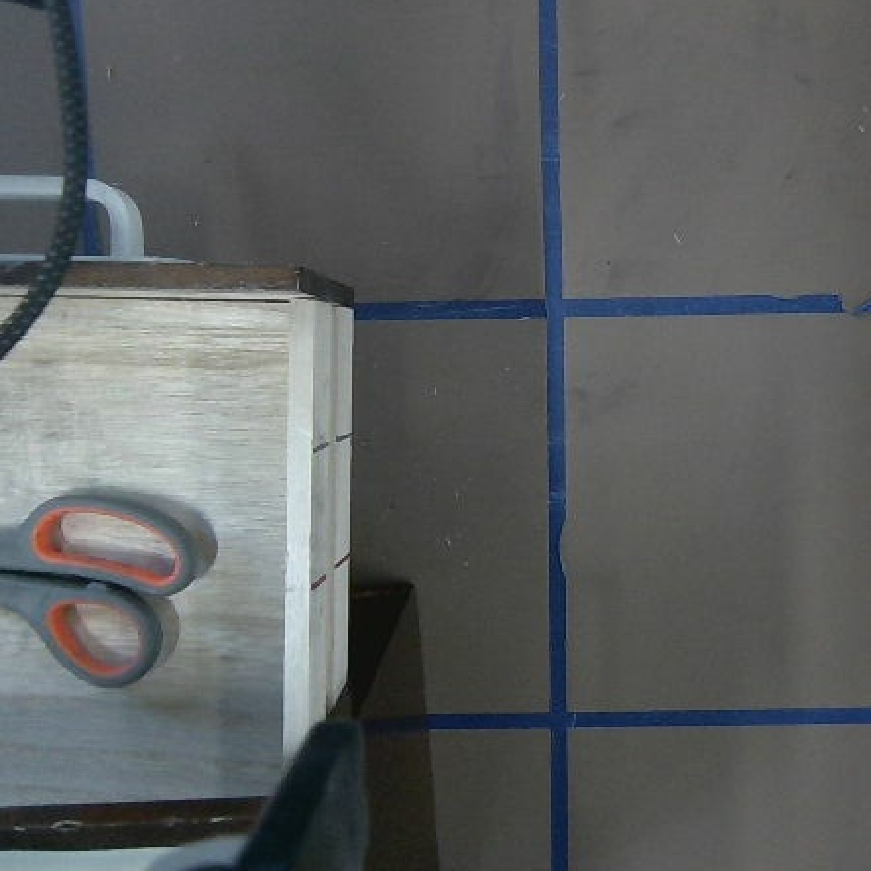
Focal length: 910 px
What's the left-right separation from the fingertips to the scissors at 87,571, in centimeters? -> Roughly 21.0 cm to the left.
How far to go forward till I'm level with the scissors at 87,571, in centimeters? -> Something like 20.9 cm.
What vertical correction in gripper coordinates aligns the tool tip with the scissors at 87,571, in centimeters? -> Shift 3.4 cm down.
